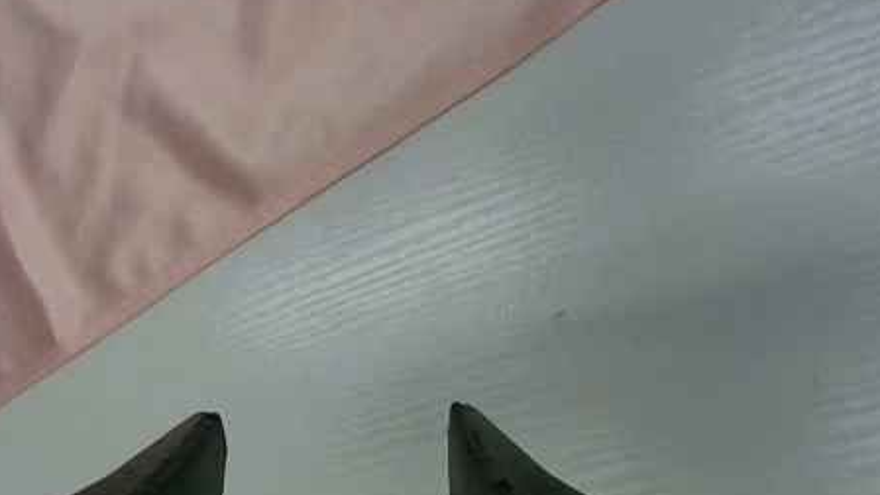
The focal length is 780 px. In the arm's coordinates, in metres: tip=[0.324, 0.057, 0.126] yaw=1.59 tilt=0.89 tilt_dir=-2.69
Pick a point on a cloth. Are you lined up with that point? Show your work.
Cloth: at (36, 75)
Going straight down, the gripper lands at: (495, 359)
Gap right in the image ≈ -0.185 m
Gap up in the image ≈ 0.106 m
Image right, in the arm's axes = (cos(yaw), sin(yaw)) = (cos(1.59), sin(1.59)) = (-0.019, 1.000)
Image up, in the arm's axes = (-sin(yaw), cos(yaw)) = (-1.000, -0.019)
Move = gap right · image right + gap up · image up = -0.185 · (-0.019, 1.000) + 0.106 · (-1.000, -0.019) = (-0.102, -0.187) m
Goal = tip + move = (0.324, 0.057) + (-0.102, -0.187) = (0.222, -0.130) m
Length of the move = √((-0.102)² + (-0.187)²) = 0.213 m
Lined up (within 0.02 m)? 0.213 ≥ 0.02, so no
